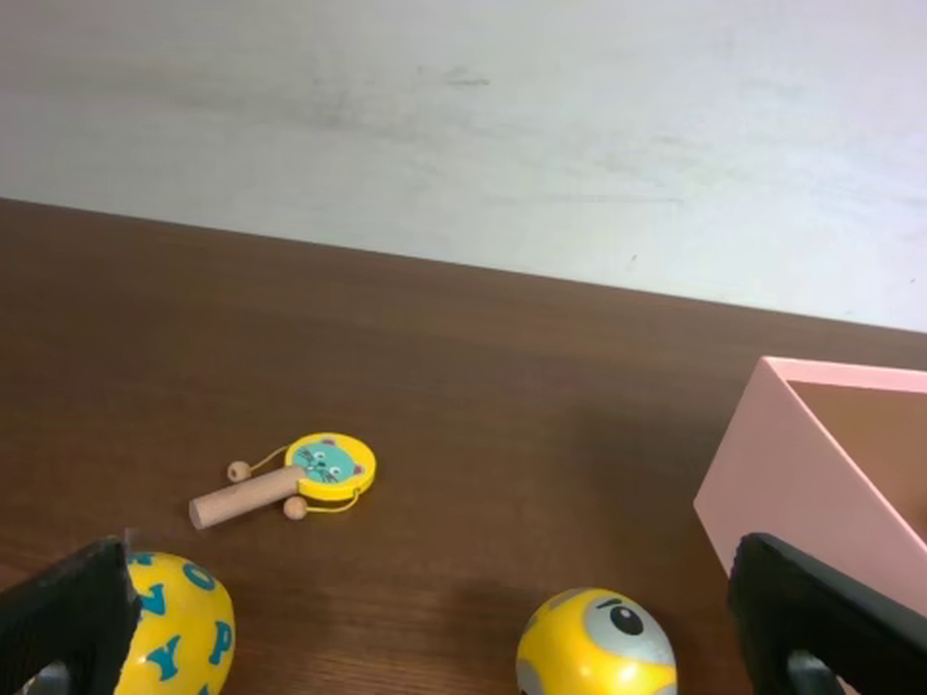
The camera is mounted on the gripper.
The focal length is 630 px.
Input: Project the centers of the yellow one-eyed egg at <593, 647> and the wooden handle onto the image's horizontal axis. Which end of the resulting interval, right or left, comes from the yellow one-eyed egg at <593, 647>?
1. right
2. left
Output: 1
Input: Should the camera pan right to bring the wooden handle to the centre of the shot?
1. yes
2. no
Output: 2
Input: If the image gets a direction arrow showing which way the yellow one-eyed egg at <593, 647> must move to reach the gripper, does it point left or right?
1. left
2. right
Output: 1
